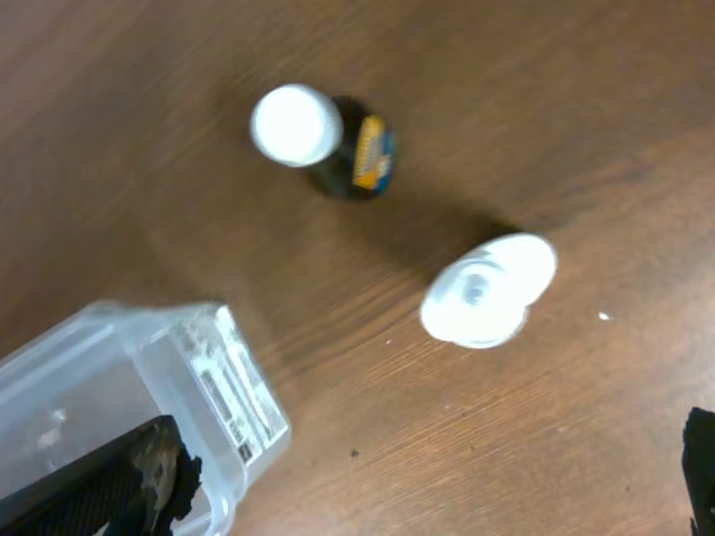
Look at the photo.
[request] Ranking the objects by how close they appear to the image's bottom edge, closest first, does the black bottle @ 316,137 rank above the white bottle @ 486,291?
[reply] no
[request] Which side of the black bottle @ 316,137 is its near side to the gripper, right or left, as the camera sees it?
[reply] right
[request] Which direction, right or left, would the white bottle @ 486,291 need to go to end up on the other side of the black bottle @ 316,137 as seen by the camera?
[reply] left
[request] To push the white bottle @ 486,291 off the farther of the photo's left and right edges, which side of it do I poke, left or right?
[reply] right
